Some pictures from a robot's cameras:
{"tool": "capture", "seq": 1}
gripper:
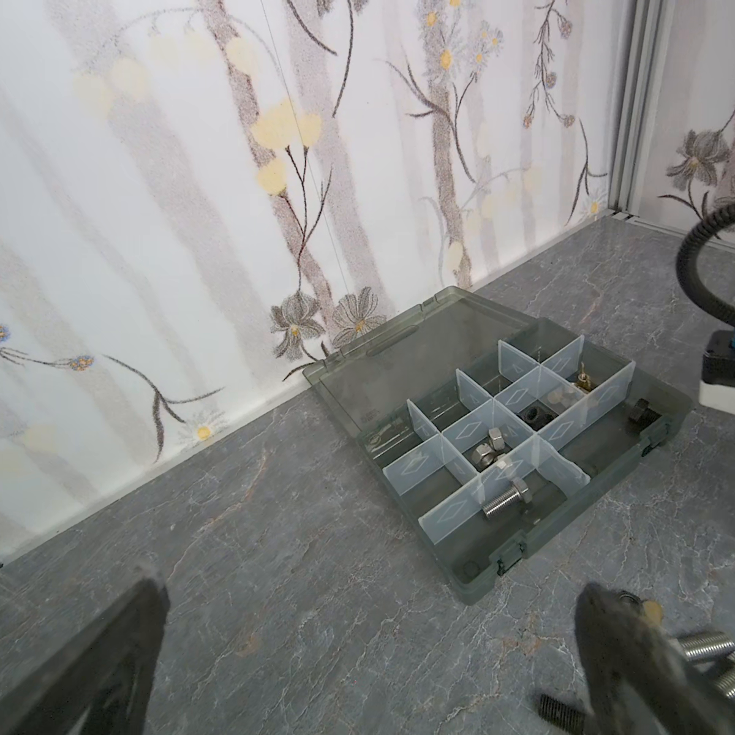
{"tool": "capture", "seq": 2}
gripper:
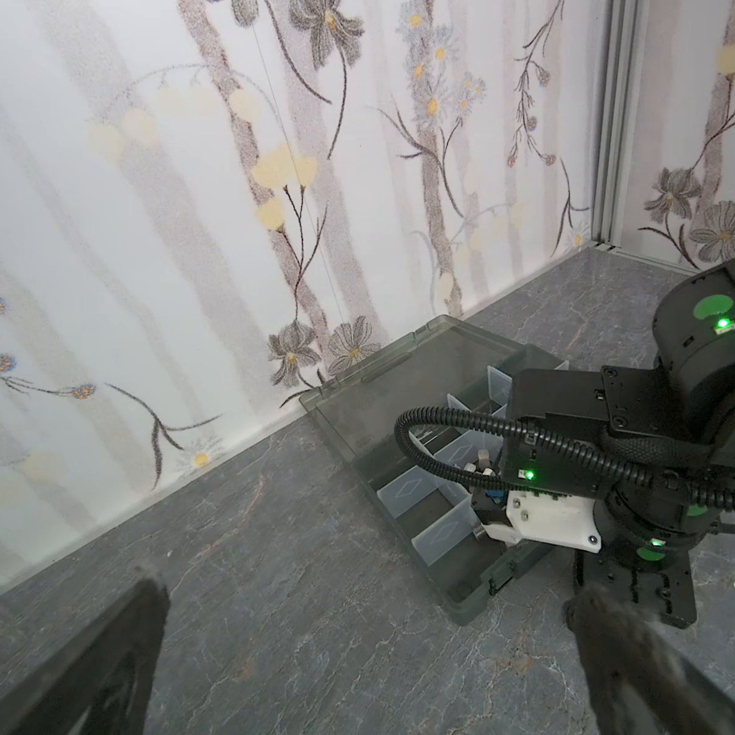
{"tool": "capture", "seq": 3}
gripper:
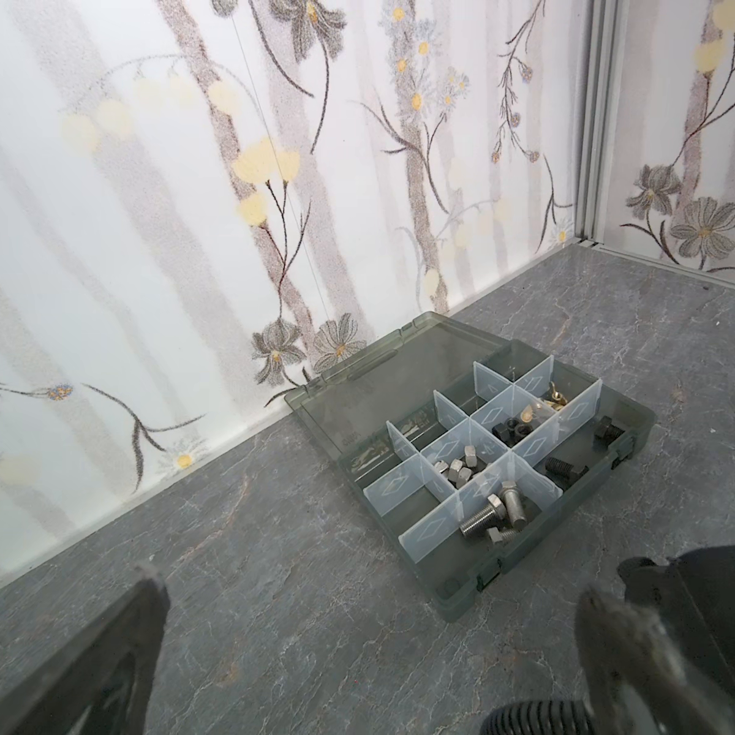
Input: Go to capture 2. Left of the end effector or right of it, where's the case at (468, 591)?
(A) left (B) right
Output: (B)
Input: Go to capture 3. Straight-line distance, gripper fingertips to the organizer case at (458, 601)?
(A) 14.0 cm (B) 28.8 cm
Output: (B)
